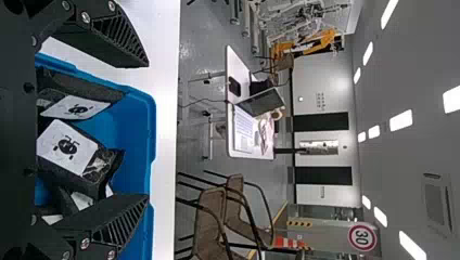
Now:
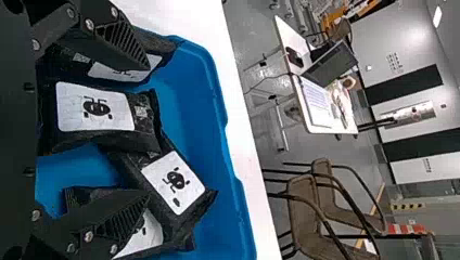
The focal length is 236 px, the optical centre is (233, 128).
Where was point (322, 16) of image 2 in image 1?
[275, 43]
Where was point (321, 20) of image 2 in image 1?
[273, 45]
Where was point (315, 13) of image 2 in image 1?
[269, 38]
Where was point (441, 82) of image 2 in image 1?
[347, 128]
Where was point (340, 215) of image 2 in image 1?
[240, 227]
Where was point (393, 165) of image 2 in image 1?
[298, 187]
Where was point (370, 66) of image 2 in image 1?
[302, 98]
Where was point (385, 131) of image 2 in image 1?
[299, 157]
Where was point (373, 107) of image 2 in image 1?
[296, 134]
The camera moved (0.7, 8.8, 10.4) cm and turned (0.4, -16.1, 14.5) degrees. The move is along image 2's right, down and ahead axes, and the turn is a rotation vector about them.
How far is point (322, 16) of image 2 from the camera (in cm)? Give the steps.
Match in image 1: (275, 43)
Lens distortion: small
Without the rotation = (275, 43) rotated by (-0.4, 16.1, -14.5) degrees = (323, 21)
Shift in y = 21 − 16 = 5 px, too small to triangulate
Depth by eye ≈ 583.8 cm
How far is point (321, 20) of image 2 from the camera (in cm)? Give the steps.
Match in image 1: (273, 45)
Lens distortion: small
Without the rotation = (273, 45) rotated by (-0.4, 16.1, -14.5) degrees = (321, 24)
Shift in y = 24 − 20 = 4 px, too small to triangulate
Depth by eye ≈ 575.1 cm
